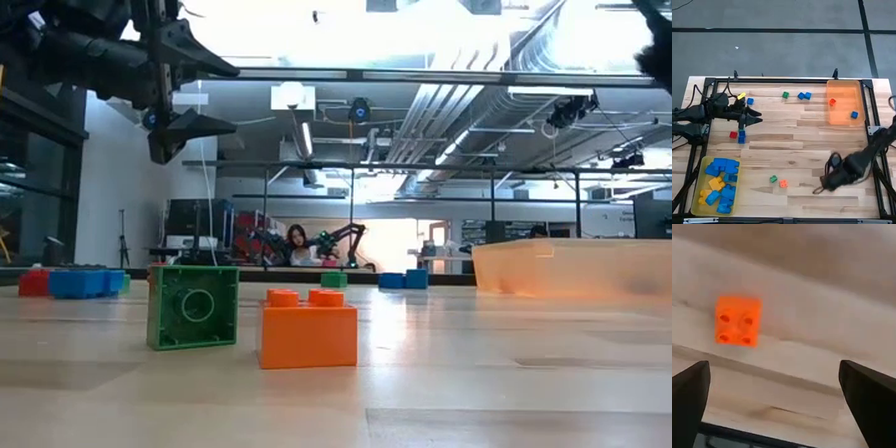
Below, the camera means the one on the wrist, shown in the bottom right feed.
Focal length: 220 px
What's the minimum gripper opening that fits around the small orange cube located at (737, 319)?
3.0 cm

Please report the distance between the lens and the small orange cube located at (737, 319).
14.7 cm

